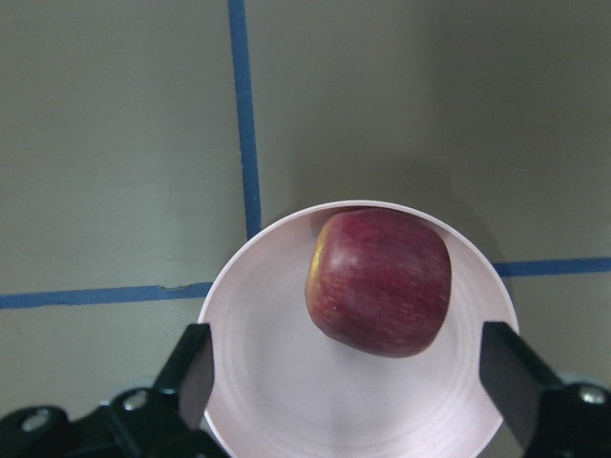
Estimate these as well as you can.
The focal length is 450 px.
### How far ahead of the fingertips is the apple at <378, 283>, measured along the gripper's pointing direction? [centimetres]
5.1

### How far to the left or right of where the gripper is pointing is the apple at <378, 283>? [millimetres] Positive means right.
18

